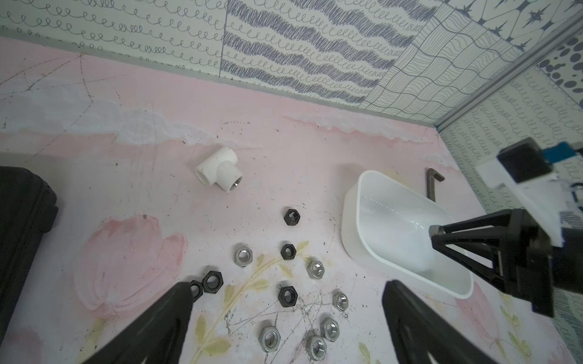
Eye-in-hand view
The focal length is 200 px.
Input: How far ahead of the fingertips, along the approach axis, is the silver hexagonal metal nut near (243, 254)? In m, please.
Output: 0.149 m
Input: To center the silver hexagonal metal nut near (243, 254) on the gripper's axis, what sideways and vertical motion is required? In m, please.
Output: left by 0.063 m; down by 0.133 m
